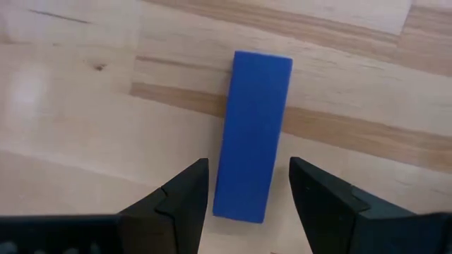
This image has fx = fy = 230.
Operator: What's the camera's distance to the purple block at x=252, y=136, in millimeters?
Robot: 100 millimeters
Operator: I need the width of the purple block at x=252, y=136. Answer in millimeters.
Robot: 24 millimeters
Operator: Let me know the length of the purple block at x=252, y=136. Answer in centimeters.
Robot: 7.5 centimeters
